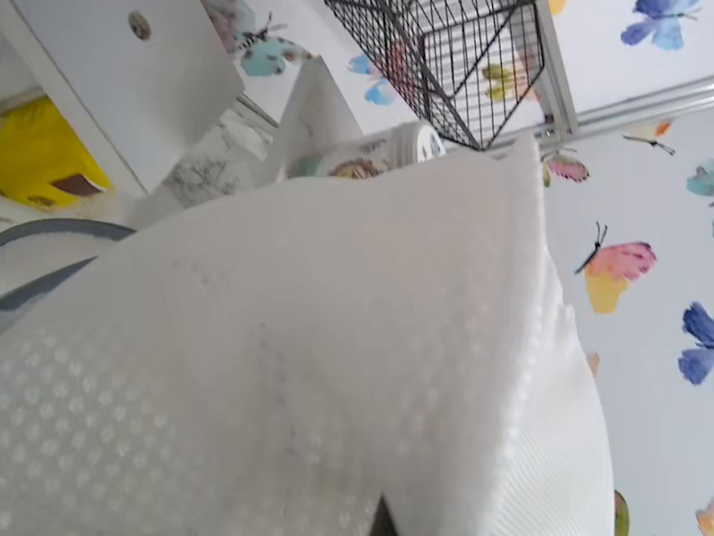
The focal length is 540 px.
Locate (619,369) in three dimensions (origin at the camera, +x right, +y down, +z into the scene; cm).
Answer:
(37.5, 13.3, 74.8)

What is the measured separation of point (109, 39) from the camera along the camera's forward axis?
0.33m

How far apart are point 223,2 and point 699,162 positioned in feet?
2.23

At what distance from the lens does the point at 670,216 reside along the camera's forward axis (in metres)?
0.74

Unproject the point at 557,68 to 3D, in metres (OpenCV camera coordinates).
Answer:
(0.255, -0.235, 0.633)

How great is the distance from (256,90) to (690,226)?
640 millimetres

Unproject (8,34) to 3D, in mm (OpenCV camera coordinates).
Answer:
(-165, -107, 271)

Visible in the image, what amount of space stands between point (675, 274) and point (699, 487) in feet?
0.85

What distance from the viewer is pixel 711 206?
0.72 meters

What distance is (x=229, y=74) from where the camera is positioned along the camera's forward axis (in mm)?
425

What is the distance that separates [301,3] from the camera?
584 mm

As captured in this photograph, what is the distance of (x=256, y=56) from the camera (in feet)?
2.19

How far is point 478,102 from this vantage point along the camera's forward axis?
759 mm

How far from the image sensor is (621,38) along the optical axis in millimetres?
630

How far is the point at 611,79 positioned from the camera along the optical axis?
710 millimetres
